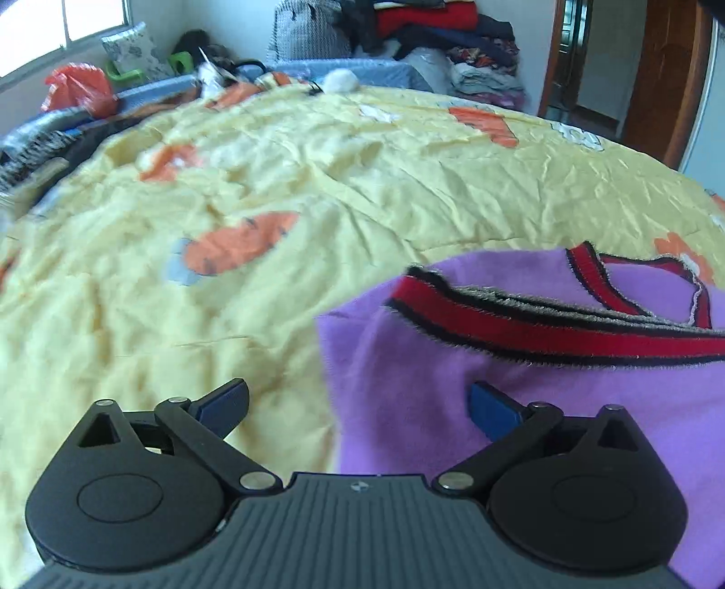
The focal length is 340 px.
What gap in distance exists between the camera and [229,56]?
1.914 meters

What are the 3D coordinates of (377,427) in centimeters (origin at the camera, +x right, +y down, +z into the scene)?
(0.8, 4.8, 12.6)

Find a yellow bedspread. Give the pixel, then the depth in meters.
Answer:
[272,190], 0.260 meters

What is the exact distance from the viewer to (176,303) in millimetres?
185

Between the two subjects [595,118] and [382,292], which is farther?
[595,118]

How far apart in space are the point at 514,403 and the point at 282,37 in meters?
1.827

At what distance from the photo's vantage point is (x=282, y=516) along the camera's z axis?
5.0cm

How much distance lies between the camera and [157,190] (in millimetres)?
270

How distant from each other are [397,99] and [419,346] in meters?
0.462

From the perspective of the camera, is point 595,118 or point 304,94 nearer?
point 304,94

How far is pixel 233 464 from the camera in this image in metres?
0.065

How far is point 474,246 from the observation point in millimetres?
220

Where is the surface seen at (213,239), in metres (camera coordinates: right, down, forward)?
(-0.101, -0.045, 0.220)

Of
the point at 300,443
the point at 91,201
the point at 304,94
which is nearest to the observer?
the point at 300,443

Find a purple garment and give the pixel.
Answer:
[521,399]

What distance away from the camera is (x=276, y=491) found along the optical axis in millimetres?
58

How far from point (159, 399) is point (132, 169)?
0.299 meters

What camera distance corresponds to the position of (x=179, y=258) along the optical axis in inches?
8.21

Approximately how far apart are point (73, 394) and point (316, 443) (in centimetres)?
14.8
